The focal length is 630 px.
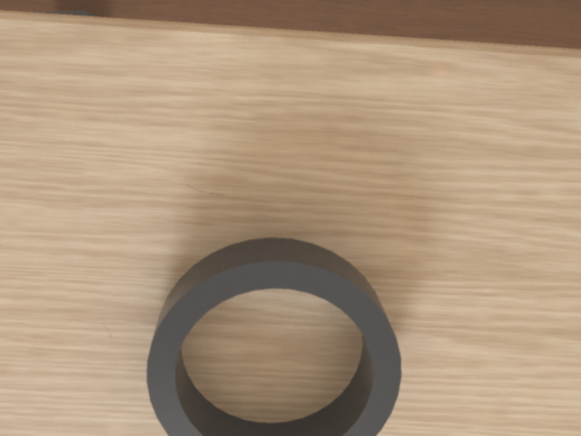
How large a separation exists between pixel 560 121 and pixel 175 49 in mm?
145

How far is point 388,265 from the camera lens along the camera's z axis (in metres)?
0.254

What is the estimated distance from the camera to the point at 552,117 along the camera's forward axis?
0.239 meters

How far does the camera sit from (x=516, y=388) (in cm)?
27.7

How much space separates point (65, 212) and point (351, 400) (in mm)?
138

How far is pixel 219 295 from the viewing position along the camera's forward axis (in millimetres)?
227

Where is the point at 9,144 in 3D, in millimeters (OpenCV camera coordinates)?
(-104, -27, 229)

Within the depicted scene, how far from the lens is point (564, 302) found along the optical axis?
0.868ft

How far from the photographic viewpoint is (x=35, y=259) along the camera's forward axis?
24.4cm

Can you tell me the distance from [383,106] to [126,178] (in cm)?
10.0

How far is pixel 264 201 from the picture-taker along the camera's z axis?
0.242 metres

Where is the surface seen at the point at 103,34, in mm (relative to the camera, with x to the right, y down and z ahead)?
(-66, -65, 218)

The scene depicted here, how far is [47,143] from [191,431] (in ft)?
0.405

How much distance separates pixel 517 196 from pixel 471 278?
37 millimetres

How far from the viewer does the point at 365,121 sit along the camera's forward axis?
0.235 meters

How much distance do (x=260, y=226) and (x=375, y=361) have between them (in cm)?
6.8

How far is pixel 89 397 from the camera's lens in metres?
0.265

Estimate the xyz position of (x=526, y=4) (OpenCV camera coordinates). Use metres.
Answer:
(0.397, -0.358, 1.077)
